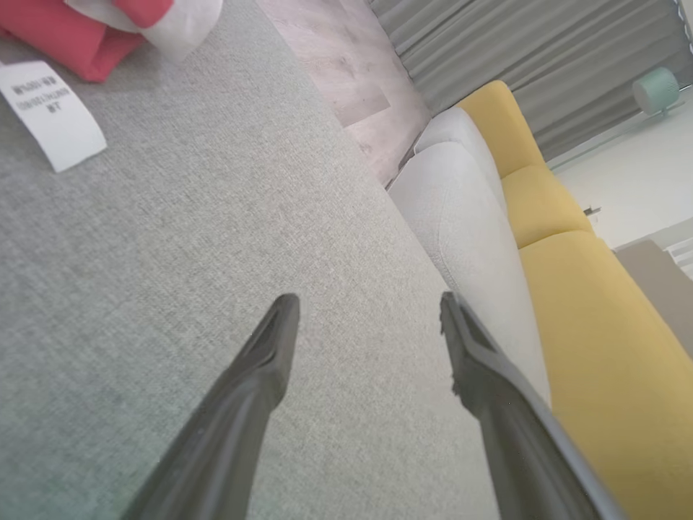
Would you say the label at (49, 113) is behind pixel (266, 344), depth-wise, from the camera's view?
Yes

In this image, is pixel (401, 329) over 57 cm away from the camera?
No

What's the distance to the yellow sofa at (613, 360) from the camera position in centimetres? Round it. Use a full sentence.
The camera is separated from the yellow sofa at (613, 360) by 84 cm.

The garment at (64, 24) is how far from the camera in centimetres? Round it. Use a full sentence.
Relative to the camera, the garment at (64, 24) sits at a depth of 13 cm.

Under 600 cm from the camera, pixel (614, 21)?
Yes

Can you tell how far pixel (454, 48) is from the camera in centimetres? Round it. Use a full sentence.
Along the camera's viewing axis, pixel (454, 48) is 312 cm out.

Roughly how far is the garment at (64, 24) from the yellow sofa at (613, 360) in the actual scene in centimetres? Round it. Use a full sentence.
distance from the garment at (64, 24) to the yellow sofa at (613, 360) is roughly 111 cm

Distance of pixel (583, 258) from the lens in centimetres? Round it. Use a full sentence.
Pixel (583, 258) appears at a camera distance of 127 cm.

